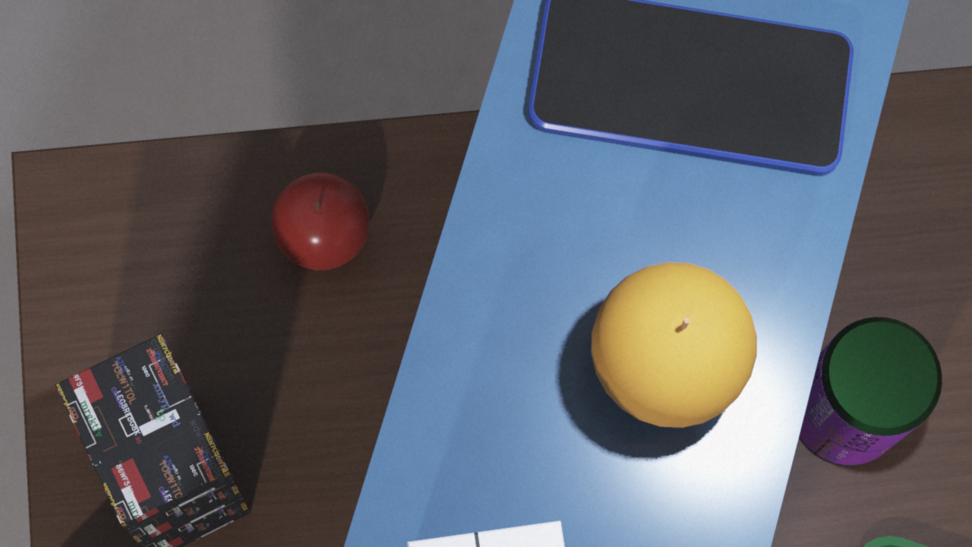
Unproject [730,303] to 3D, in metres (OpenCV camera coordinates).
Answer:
(0.104, 0.013, 0.855)

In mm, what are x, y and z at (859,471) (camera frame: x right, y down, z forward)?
(244, 129, 1315)

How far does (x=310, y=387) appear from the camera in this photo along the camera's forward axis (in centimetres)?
131.7

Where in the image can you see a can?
(870,390)

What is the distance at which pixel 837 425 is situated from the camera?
123.1cm

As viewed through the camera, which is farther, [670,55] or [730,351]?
[670,55]

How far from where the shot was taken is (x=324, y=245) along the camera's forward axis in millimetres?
1290

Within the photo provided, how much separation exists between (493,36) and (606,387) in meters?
1.512

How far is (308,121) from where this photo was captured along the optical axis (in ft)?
7.571

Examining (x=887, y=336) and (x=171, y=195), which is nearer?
(x=887, y=336)

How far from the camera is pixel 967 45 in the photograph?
7.747 ft

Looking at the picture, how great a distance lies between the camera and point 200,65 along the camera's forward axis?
232.1 cm

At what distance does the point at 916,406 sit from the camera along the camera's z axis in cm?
121.5

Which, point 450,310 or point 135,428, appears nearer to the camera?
point 450,310

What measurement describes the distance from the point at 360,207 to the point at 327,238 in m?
0.032

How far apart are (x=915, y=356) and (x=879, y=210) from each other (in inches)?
6.62

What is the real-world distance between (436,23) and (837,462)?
115.3 cm

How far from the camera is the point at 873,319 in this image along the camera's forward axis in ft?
4.037
